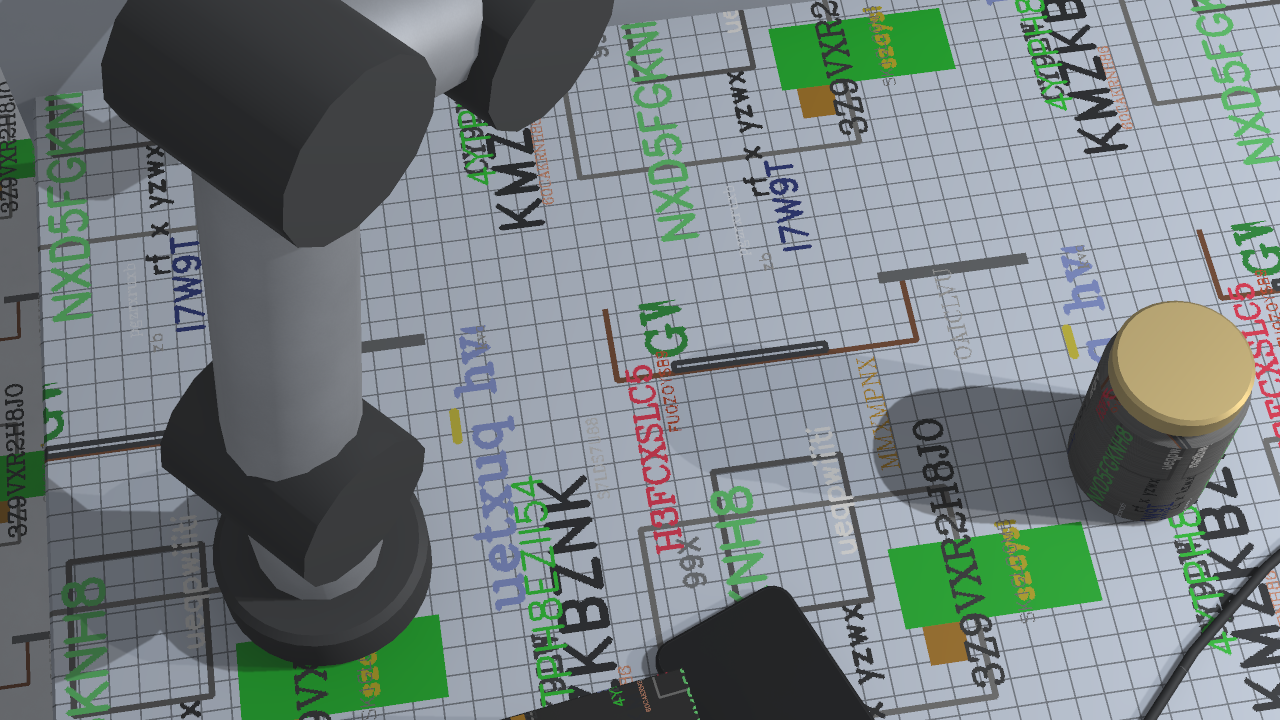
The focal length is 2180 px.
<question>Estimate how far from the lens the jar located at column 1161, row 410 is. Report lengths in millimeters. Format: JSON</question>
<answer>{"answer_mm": 1018}</answer>
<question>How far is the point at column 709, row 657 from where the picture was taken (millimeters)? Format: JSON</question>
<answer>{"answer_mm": 1067}</answer>
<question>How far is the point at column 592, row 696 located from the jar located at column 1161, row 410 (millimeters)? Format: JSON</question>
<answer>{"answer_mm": 296}</answer>
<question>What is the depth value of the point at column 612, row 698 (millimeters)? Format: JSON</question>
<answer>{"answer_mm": 988}</answer>
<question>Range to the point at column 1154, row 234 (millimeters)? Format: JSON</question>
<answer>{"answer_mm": 1193}</answer>
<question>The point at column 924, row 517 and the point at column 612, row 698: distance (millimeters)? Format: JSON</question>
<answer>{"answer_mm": 213}</answer>
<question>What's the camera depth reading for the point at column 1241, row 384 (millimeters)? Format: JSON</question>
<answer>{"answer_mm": 1025}</answer>
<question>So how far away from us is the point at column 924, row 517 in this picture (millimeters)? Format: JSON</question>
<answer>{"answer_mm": 1112}</answer>
